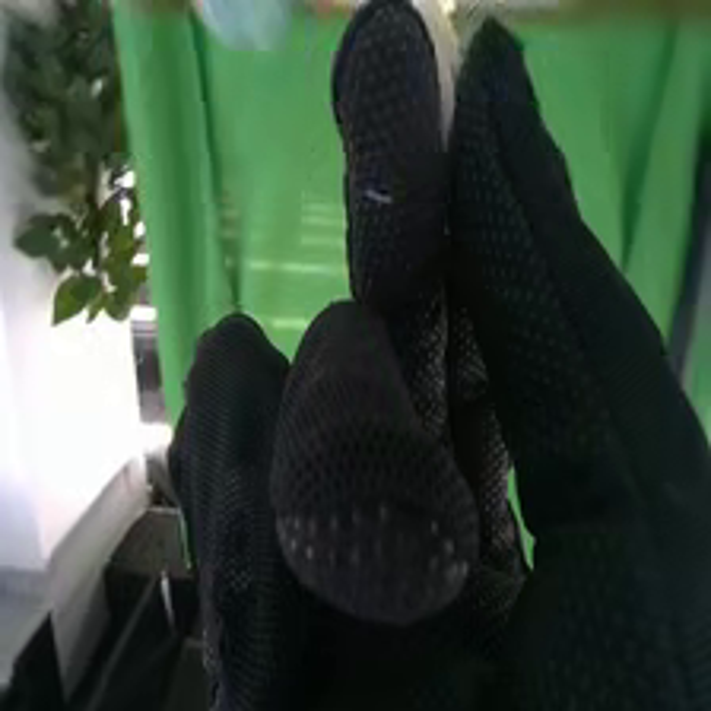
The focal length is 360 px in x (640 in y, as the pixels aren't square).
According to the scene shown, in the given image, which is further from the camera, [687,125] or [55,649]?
[55,649]

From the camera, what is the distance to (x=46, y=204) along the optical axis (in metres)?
2.34

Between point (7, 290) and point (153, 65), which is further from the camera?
point (7, 290)

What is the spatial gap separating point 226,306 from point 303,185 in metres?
0.36

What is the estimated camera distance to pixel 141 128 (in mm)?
1102

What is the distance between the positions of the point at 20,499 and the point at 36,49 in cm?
161.9

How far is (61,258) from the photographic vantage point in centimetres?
241.2

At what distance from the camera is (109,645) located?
9.979 feet

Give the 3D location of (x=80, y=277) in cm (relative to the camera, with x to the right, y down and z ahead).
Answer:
(-197.4, -30.1, 252.3)

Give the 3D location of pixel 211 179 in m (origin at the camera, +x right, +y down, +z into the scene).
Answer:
(-0.494, -0.327, 1.195)

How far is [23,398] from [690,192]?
11.240ft

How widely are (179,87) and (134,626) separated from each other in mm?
2434

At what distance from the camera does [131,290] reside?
2.73 m

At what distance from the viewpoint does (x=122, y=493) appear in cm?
325.4

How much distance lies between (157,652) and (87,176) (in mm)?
1951

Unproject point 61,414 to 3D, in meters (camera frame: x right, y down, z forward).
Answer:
(-2.160, 0.250, 2.584)

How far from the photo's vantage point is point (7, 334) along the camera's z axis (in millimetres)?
2201

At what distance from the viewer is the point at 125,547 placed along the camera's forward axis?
3245 mm

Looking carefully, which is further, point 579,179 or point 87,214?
point 87,214

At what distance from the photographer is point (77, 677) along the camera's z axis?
276.8cm

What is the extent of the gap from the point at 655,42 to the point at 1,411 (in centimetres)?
340.4
